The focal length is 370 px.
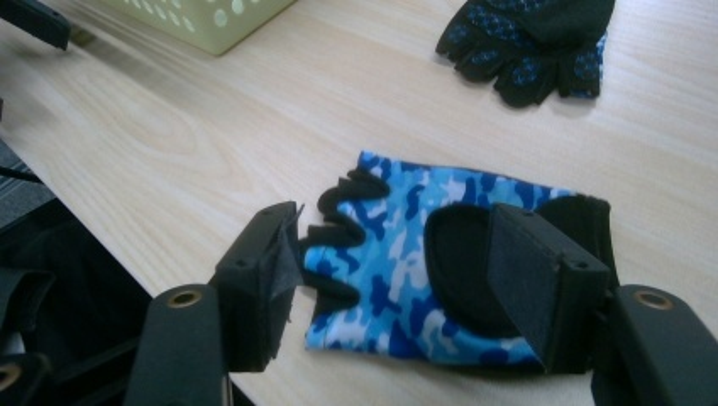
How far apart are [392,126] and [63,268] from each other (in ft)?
0.942

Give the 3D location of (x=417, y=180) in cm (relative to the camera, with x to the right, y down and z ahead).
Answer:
(2.5, -1.0, 15.8)

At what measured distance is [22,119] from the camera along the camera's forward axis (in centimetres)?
23.6

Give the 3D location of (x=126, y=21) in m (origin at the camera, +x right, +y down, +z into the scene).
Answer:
(-0.181, -0.142, 0.285)

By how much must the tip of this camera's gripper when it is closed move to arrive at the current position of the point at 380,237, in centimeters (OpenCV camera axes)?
(0.0, 0.7, 3.6)

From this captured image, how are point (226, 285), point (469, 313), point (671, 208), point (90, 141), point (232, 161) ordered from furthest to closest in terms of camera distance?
point (90, 141), point (232, 161), point (671, 208), point (469, 313), point (226, 285)

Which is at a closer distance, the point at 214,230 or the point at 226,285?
the point at 226,285

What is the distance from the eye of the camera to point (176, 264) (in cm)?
16.6

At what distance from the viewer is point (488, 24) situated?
21.9cm

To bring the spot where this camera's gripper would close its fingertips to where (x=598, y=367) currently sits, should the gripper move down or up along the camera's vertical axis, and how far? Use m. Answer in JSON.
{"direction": "down", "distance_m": 0.024}

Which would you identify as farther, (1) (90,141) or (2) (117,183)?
(1) (90,141)

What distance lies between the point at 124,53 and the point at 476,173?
0.854 feet

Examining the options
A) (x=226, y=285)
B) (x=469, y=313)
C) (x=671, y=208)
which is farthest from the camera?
(x=671, y=208)

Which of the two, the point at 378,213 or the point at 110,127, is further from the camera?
the point at 110,127

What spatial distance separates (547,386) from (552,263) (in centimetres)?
7.7

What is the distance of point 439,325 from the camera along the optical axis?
12.6 cm

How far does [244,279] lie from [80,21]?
0.344 meters

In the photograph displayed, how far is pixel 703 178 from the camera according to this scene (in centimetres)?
15.8

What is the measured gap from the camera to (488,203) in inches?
5.98

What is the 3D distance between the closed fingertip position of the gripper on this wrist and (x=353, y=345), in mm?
50

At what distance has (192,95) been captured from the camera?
228 millimetres

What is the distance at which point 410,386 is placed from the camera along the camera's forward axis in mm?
128

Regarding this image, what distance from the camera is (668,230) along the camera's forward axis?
0.147m

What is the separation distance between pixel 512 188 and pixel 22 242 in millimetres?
407

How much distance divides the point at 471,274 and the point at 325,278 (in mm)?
55

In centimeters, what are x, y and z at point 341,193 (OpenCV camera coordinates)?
(-0.7, -0.4, 16.1)

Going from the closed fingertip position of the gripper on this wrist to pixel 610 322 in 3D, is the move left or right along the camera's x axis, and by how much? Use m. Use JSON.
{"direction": "right", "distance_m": 0.036}
